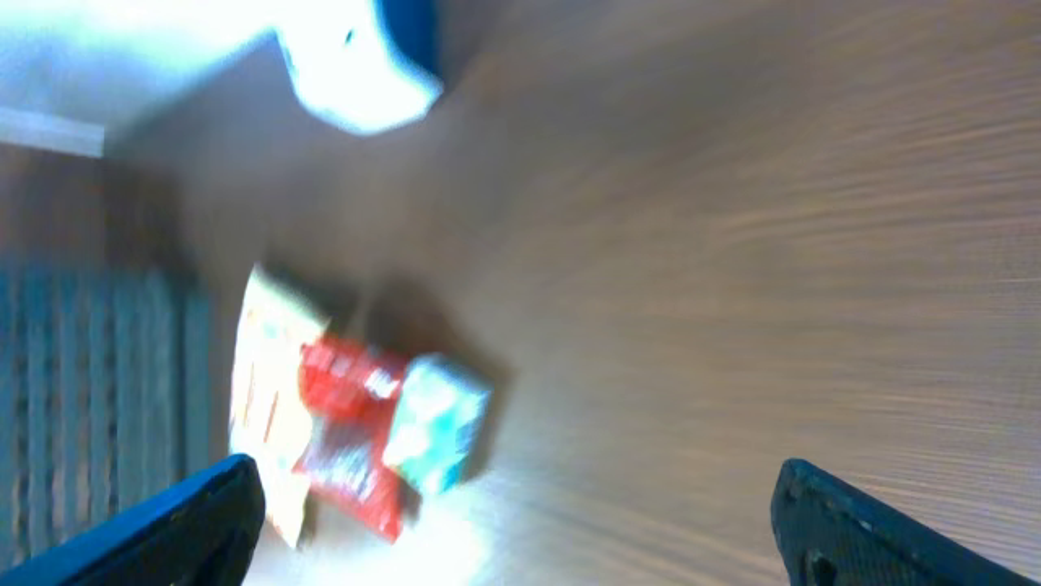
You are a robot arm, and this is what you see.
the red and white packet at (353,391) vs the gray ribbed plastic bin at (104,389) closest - the red and white packet
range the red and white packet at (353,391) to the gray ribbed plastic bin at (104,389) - 34.9 centimetres
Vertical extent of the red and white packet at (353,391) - 4.7 centimetres
